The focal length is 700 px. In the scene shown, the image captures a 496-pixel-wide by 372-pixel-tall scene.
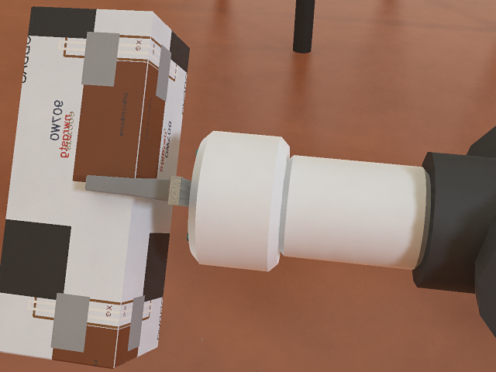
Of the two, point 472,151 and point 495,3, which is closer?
point 472,151

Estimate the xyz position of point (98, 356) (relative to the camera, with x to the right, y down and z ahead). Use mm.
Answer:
(-74, 85, 346)

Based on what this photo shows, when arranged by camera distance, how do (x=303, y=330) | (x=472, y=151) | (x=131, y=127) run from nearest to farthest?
1. (x=131, y=127)
2. (x=472, y=151)
3. (x=303, y=330)

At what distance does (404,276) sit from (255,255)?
255 mm

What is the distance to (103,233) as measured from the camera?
1.150 feet

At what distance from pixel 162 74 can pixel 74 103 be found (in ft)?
0.163

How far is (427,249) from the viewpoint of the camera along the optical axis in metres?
0.346

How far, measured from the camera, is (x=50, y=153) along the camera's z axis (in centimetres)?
35.9

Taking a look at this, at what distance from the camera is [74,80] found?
359 millimetres

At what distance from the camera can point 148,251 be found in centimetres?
38.0

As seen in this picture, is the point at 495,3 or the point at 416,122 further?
the point at 495,3

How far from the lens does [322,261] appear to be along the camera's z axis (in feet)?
1.926

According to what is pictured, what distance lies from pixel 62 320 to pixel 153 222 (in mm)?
71

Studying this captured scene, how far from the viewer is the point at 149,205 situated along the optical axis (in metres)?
0.374

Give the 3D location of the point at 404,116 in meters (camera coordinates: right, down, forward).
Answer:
(0.191, -0.085, 0.854)

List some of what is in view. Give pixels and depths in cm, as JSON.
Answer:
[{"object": "box", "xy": [71, 233], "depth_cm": 35.4}]

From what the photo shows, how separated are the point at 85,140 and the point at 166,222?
76 millimetres

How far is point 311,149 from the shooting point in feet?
2.524
